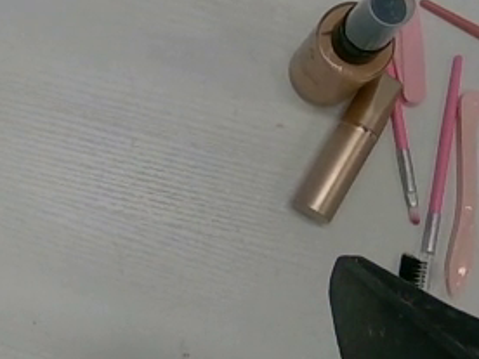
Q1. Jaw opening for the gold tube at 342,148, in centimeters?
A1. About 2.1 centimeters across.

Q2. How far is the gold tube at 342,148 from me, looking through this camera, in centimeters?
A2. Estimated at 32.7 centimeters.

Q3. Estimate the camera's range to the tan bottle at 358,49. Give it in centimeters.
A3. Close to 28.0 centimeters.

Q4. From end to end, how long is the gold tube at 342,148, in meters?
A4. Estimated 0.081 meters.

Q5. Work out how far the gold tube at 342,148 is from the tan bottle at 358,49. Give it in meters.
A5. It comes to 0.060 meters.

